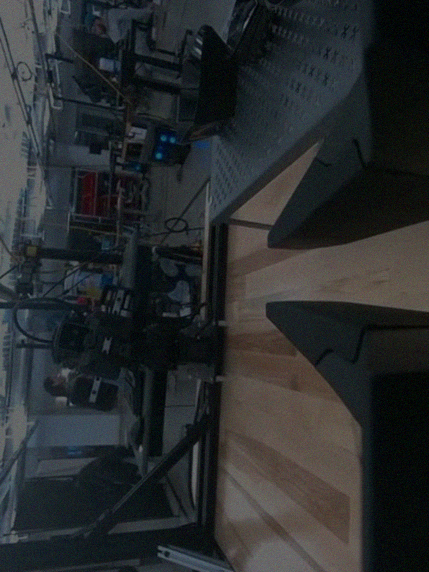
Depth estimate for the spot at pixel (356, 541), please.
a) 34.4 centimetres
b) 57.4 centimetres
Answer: a
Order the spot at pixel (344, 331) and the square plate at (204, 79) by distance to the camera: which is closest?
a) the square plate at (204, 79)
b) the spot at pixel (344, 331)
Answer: b
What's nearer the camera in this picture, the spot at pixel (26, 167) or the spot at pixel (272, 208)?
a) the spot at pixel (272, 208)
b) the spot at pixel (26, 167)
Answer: a
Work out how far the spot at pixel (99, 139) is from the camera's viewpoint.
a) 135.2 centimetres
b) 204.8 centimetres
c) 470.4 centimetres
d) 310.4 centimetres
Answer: c
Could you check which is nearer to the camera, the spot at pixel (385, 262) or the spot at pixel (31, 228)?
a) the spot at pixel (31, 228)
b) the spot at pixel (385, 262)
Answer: b
